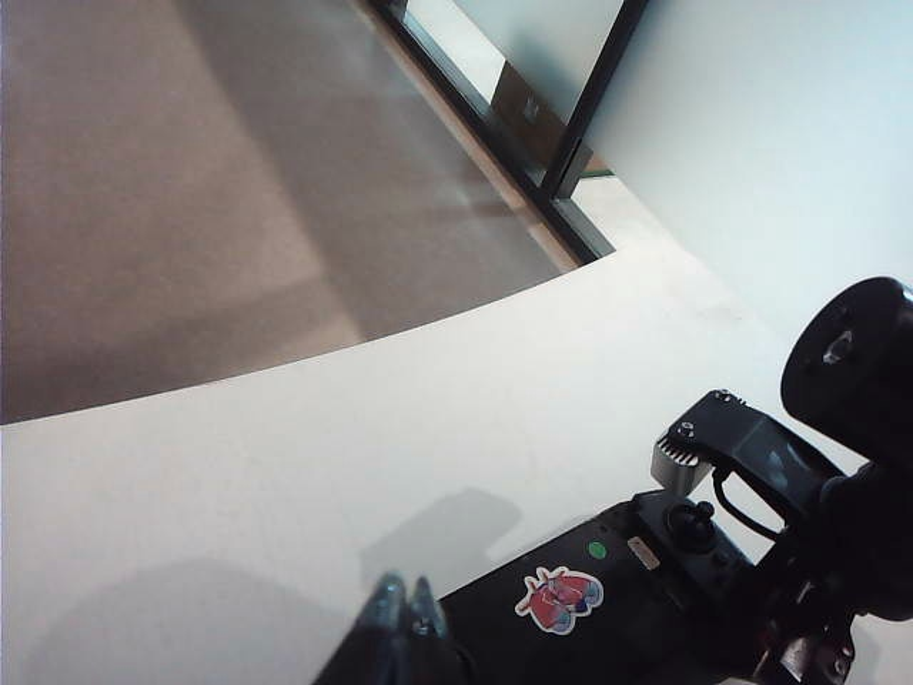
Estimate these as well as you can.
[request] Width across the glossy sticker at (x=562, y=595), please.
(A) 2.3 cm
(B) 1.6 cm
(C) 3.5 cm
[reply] (C)
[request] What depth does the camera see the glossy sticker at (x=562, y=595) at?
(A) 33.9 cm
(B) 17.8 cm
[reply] (A)
